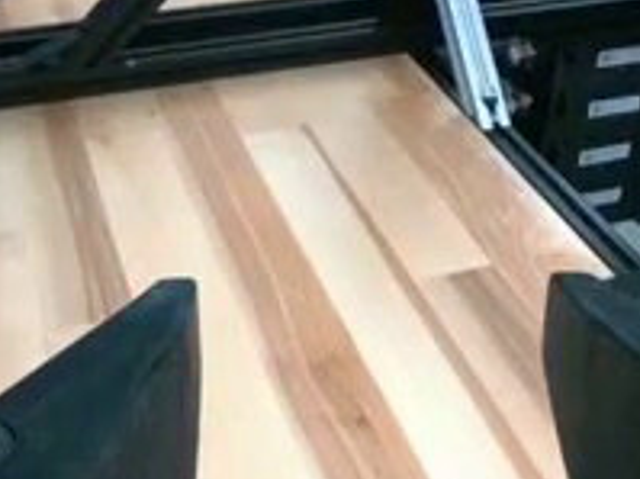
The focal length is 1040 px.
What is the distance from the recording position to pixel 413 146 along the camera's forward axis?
0.62m

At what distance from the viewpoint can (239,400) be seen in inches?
17.63

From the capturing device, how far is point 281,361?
0.47m

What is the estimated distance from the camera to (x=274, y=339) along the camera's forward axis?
1.576 ft

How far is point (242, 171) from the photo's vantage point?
0.59 metres

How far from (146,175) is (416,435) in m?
0.23

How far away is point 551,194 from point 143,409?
52.3 cm

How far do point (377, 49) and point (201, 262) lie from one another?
25.2 centimetres

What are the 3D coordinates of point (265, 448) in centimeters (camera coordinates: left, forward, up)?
(2.3, 42.7, -8.3)

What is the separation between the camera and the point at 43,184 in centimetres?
57.4

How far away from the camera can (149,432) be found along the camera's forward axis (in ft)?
0.27

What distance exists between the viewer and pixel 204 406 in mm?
446

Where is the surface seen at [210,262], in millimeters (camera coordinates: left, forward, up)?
(55, 523, -10)

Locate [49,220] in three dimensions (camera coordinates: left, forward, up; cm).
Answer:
(14.3, 54.6, 1.1)

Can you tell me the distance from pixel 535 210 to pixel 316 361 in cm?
16.9

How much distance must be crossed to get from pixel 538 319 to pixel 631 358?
1.372 feet

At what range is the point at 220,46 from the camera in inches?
26.77

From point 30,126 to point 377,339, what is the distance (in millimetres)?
269
